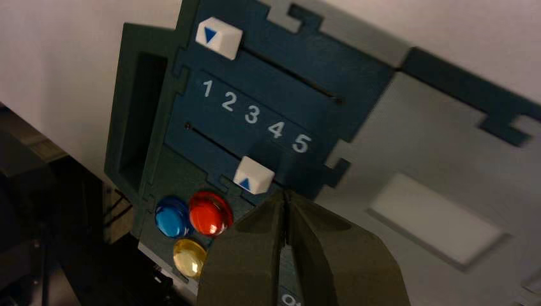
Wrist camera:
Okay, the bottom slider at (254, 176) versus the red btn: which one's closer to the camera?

bottom slider

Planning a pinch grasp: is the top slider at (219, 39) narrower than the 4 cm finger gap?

Yes

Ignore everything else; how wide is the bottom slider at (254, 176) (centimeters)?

2.0

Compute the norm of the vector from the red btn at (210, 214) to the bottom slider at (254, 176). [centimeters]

4.9

